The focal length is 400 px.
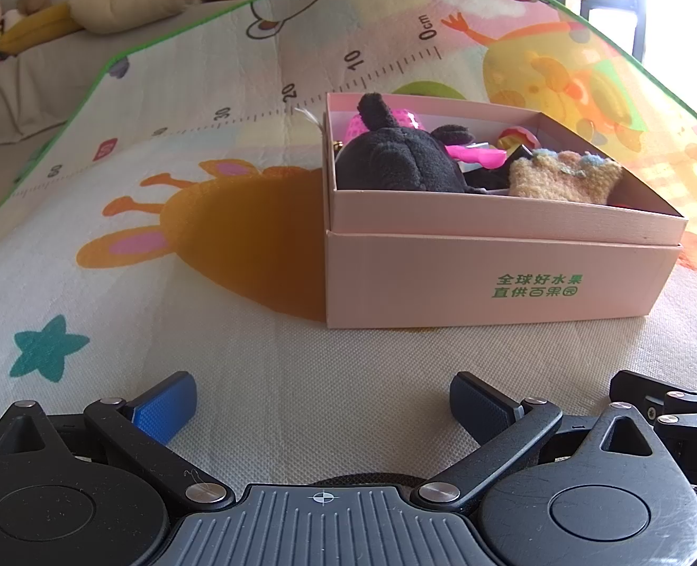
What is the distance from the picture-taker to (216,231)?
24.2 centimetres

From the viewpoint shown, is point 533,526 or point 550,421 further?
point 550,421

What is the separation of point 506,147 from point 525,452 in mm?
274

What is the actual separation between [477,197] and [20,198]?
636 millimetres

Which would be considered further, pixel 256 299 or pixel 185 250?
pixel 185 250

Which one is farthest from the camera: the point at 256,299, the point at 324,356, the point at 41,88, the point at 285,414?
the point at 41,88

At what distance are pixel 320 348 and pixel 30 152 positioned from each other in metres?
1.049

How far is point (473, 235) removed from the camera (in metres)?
0.154

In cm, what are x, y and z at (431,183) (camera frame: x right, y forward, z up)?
(3.6, 16.3, 4.2)

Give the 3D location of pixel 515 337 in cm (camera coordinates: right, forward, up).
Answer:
(8.2, 18.2, -2.6)

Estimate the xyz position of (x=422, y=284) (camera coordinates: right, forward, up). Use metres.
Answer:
(0.031, 0.167, -0.001)

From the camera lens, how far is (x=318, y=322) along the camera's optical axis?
7.33 inches

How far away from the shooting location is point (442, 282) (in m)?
0.166

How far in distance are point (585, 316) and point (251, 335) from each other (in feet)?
0.569

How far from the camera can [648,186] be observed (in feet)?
0.610

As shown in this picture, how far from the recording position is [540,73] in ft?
1.261

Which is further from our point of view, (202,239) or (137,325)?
(202,239)

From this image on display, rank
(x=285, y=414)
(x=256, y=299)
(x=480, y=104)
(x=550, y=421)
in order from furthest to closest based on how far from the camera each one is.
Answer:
(x=480, y=104), (x=256, y=299), (x=285, y=414), (x=550, y=421)

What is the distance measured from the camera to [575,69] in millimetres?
375

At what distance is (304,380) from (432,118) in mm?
241

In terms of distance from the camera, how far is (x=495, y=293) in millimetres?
172

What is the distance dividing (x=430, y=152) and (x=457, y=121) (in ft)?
0.520

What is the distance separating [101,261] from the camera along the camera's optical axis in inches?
8.20
